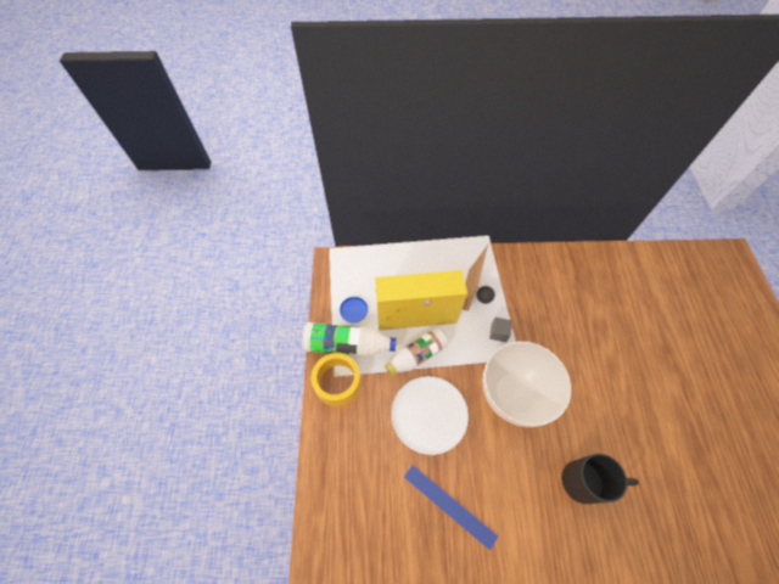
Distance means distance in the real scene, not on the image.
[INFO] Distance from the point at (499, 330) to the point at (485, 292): 9.3 cm
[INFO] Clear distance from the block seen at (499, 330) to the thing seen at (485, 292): 4.2 cm
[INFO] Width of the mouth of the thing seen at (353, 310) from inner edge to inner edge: 6.3 cm
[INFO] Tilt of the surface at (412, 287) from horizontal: 0 degrees
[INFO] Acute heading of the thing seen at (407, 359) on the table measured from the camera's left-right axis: 33 degrees
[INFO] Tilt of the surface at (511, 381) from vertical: 89 degrees
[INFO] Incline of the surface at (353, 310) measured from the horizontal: 0 degrees
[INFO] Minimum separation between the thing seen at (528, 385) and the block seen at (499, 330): 3.5 cm
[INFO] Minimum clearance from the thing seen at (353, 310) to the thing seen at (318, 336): 2.5 cm
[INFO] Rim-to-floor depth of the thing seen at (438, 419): 0.8 cm
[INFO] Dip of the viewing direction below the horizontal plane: 61 degrees
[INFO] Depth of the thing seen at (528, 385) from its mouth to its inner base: 8.1 cm
